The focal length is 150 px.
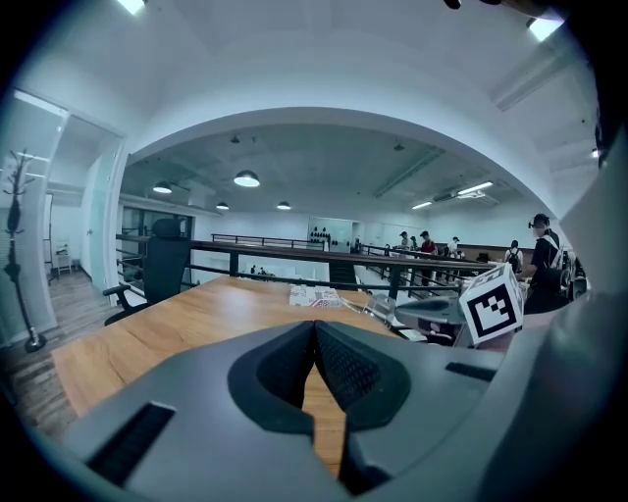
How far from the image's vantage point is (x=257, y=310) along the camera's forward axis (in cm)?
61.3

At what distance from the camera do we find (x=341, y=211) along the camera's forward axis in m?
6.203

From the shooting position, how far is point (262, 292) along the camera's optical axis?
0.812 meters

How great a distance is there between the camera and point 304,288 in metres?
0.834

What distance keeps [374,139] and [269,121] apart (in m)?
3.148

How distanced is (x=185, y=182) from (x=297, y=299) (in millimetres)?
6526

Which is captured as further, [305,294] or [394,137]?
[394,137]

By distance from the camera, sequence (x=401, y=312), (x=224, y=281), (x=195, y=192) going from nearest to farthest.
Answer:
1. (x=401, y=312)
2. (x=224, y=281)
3. (x=195, y=192)

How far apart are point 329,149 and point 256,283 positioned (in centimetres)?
425.7

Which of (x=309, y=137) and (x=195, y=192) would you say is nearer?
(x=309, y=137)

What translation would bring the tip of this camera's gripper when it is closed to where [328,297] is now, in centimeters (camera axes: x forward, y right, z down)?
(62.9, 5.8, 19.2)

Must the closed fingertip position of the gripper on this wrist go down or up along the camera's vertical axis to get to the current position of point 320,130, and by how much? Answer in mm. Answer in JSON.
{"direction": "up", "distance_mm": 2915}

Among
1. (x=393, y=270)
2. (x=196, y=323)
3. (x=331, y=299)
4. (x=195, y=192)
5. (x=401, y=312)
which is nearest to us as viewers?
(x=401, y=312)

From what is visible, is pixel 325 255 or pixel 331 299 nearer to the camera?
pixel 331 299

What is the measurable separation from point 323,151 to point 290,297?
443.3 centimetres

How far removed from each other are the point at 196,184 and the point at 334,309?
22.461 ft

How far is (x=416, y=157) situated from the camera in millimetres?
3467

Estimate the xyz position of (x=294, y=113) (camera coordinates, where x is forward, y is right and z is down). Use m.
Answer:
(1.088, -0.191, -1.281)

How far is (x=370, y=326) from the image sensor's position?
543 mm

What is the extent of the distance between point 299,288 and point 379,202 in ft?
21.096

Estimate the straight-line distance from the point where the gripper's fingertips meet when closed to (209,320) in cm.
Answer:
59.4

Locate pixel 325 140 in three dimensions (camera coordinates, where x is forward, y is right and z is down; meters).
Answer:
(3.355, 0.260, -2.858)

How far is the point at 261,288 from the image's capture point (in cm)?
87.1

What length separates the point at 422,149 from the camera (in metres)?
3.074

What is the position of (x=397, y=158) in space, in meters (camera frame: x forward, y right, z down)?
(3.719, 2.488, -2.771)

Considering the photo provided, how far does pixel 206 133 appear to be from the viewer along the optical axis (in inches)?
48.46

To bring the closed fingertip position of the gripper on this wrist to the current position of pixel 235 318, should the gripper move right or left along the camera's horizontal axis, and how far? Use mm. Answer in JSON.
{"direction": "left", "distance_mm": 329}
